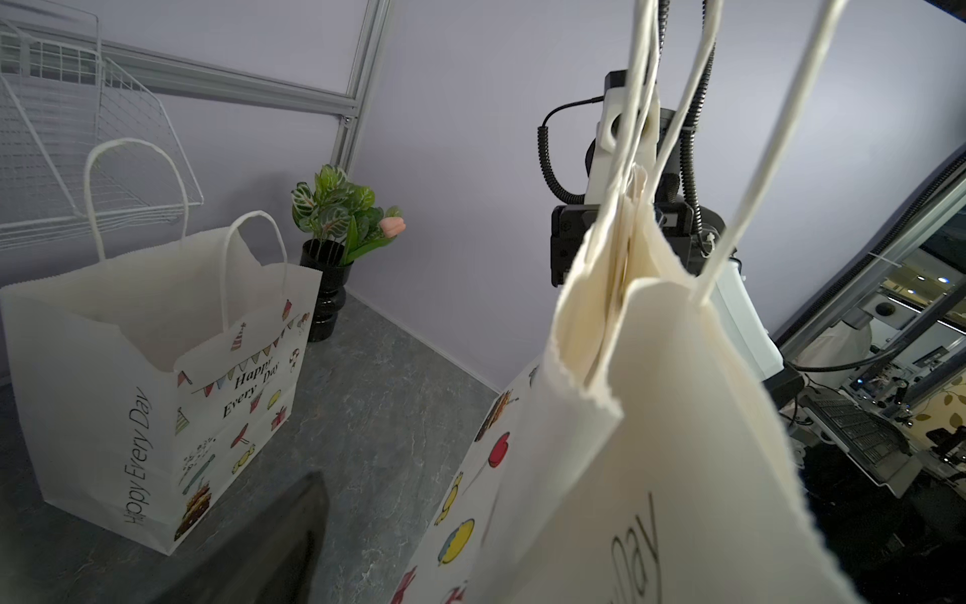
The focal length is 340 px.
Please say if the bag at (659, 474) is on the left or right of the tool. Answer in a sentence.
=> The lateral correction needed for the bag at (659, 474) is to the right.
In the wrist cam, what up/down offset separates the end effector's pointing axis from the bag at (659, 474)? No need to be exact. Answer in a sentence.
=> Viewed through the wrist-mounted camera, the bag at (659, 474) is displaced vertically from the gripper's boresight by 0.01 metres up.
